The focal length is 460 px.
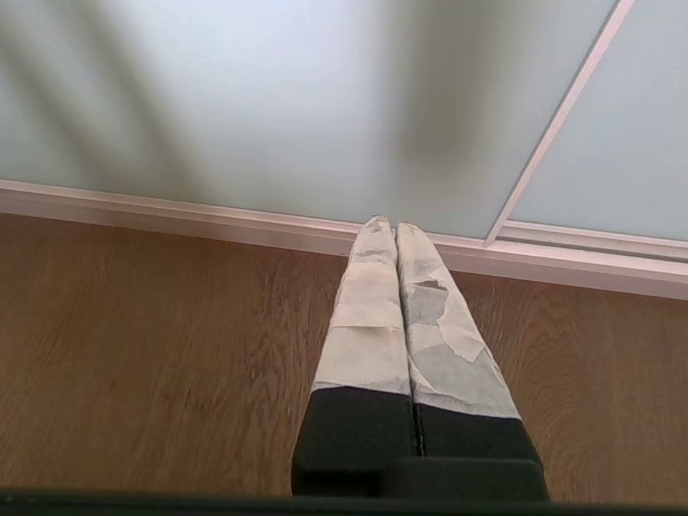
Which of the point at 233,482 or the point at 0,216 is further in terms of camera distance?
the point at 0,216

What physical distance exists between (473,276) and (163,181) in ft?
1.68

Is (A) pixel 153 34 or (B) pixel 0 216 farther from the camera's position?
(B) pixel 0 216

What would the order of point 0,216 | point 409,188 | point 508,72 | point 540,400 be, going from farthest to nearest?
point 0,216 > point 540,400 > point 409,188 > point 508,72

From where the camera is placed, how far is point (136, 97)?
1.743 feet

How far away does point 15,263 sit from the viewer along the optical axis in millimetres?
776

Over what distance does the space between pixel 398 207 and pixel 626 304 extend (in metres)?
0.43

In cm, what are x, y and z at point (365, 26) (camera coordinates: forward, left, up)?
(40.6, -2.0, 20.6)

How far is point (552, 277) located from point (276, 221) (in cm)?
45.9

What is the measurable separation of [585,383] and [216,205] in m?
0.64

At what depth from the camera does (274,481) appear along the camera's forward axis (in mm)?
634

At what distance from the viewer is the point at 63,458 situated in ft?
2.12

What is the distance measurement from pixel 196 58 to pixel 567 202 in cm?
47.4

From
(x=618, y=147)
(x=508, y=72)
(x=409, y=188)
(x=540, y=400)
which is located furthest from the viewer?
(x=540, y=400)

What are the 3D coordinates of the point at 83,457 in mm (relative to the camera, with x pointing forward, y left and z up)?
(645, 366, -280)

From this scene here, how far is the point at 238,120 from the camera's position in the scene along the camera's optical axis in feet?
1.78

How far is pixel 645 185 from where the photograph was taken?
1.775 feet

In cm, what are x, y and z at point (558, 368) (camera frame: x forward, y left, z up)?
(70.2, -33.2, -17.0)

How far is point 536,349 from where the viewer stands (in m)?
0.71

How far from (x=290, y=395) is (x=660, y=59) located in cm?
59.2

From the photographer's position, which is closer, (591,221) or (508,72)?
(508,72)

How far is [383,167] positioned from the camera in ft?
1.90

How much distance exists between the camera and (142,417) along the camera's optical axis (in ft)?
2.19
